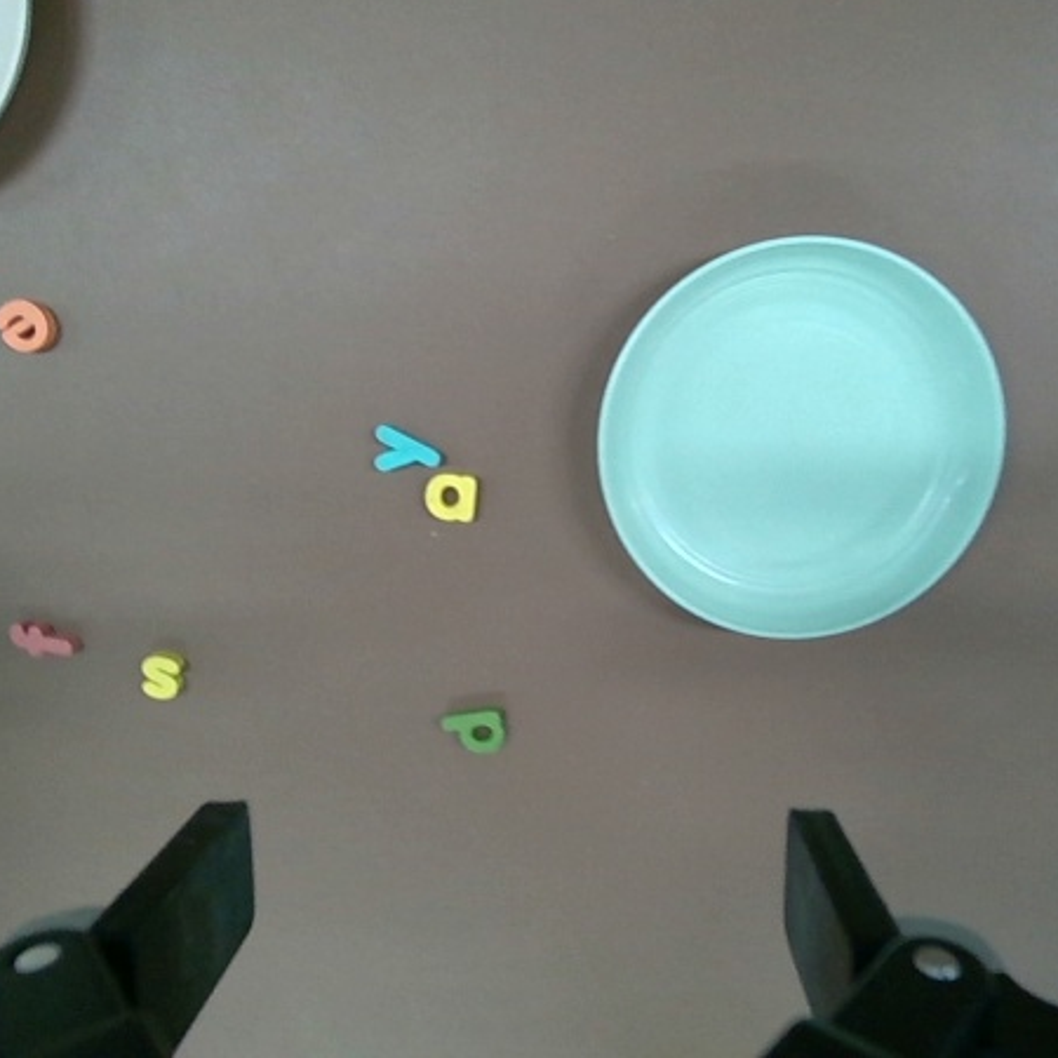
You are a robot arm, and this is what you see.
Q1. Find the true width of the blue plate at pixel [802, 433].
A1. 197 millimeters

